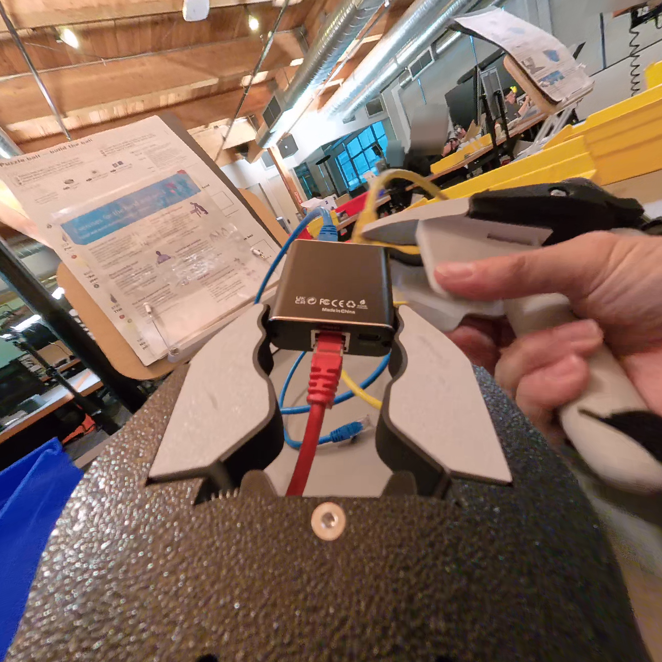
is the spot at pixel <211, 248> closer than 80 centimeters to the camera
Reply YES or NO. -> YES
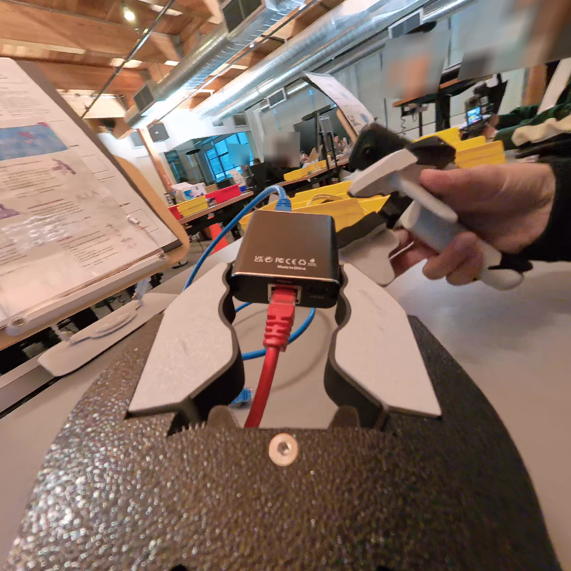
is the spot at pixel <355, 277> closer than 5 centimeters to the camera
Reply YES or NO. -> NO
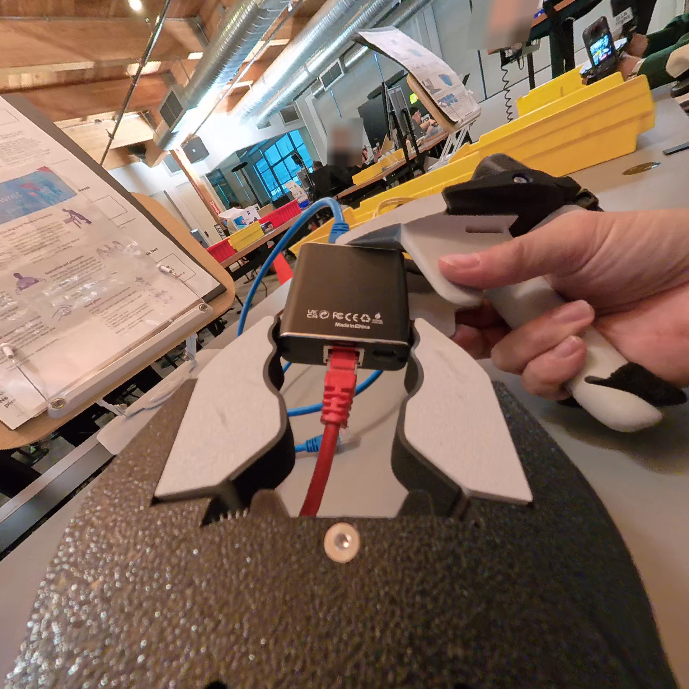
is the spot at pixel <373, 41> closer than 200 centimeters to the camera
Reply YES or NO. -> YES
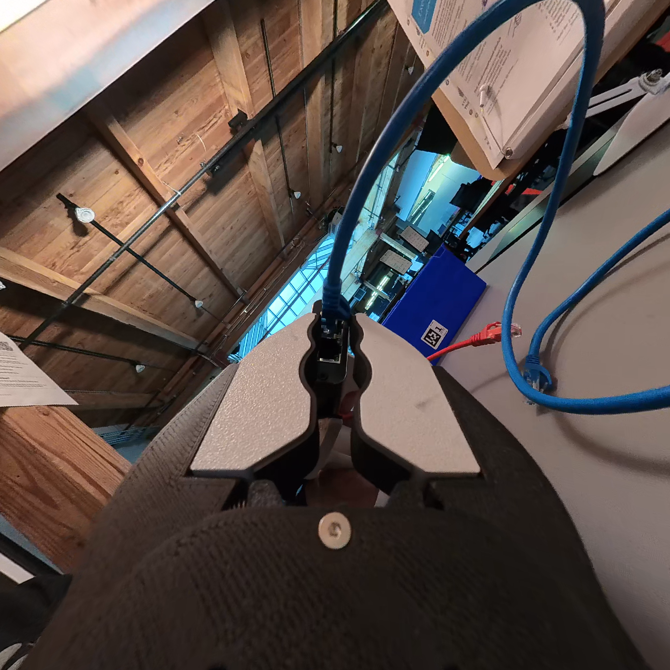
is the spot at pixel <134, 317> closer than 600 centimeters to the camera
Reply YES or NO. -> YES
